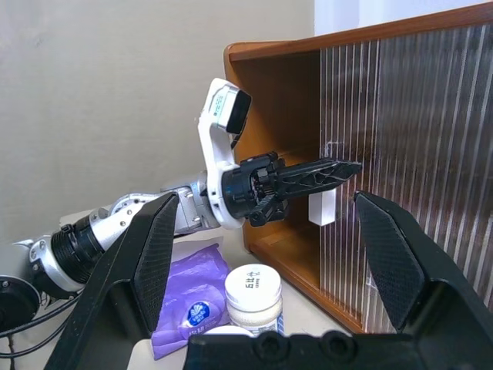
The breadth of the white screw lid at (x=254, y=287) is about 4.9 cm.
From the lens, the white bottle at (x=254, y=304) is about 26.0 cm away.
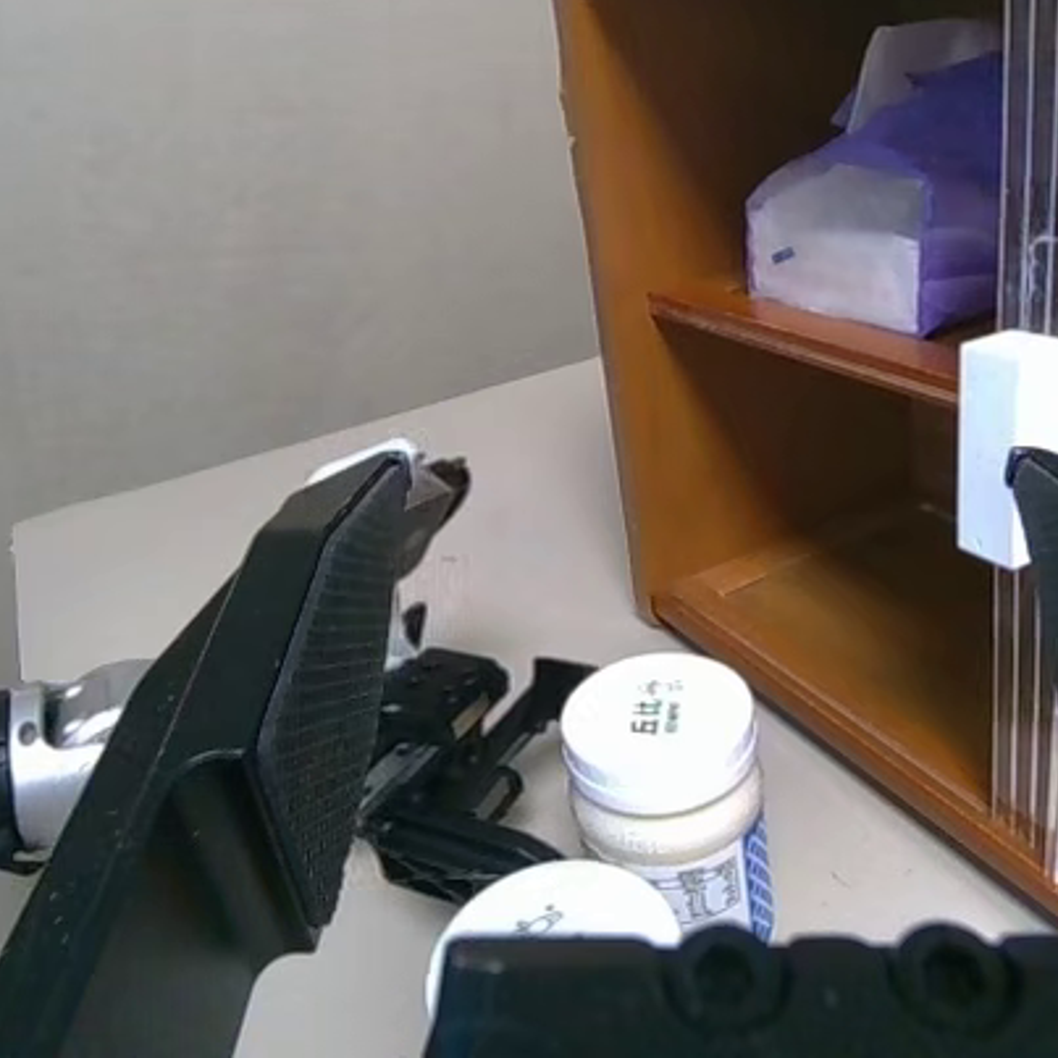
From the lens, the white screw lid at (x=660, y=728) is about 27.2 cm away.
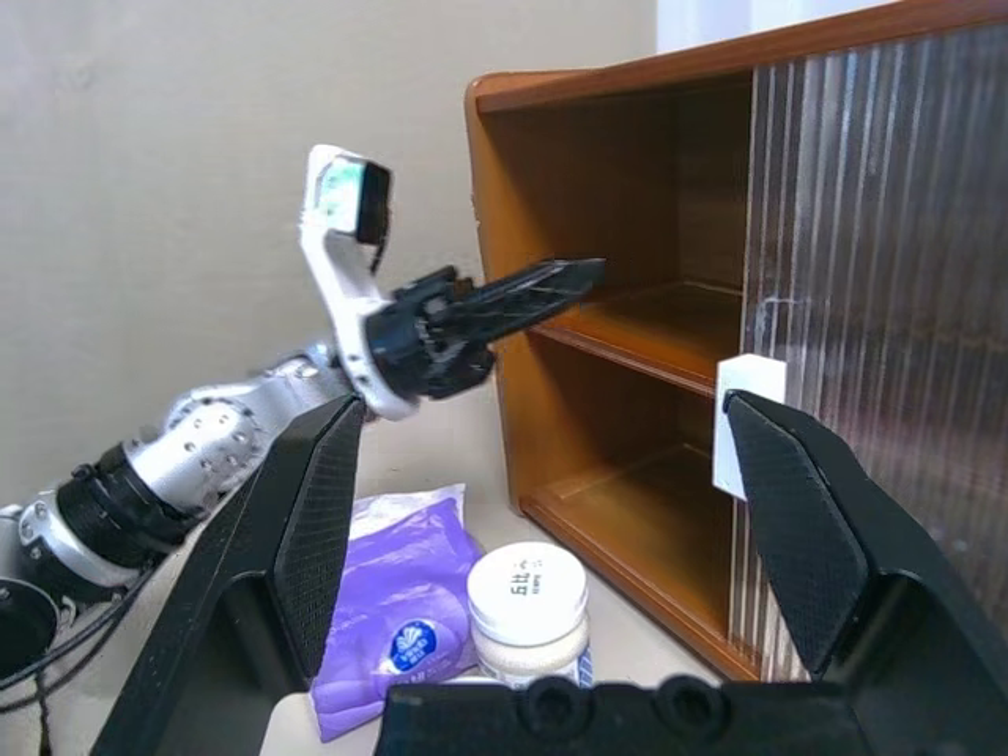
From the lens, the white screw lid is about 26.9 cm away.
